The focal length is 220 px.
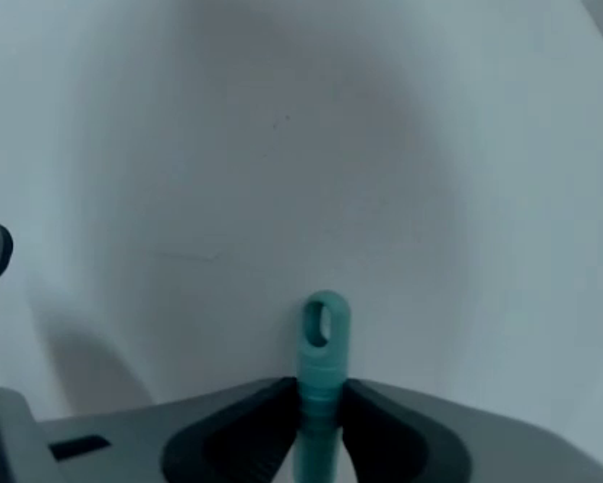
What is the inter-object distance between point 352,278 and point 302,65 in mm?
111

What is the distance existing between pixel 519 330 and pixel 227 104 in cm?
23.0

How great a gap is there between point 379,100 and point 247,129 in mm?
67

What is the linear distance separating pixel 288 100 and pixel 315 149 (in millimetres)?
29

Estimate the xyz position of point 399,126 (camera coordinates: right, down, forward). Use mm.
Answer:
(49, -60, 100)

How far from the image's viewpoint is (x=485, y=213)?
0.102 meters

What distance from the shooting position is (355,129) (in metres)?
0.100

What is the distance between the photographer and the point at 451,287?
103 mm

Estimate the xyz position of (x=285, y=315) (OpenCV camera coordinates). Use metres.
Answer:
(-0.008, 0.036, 0.102)

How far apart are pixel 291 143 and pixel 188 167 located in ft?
0.164

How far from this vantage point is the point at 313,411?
88 millimetres

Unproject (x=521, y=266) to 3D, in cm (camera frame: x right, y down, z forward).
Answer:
(14.5, 1.3, 10.4)

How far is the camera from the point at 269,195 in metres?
0.100

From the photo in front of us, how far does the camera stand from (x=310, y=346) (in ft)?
0.318

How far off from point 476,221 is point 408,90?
0.269 feet

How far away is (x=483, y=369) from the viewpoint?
10.3cm

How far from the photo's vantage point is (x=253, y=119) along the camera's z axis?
0.098m

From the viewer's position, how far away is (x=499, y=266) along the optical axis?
0.338 feet
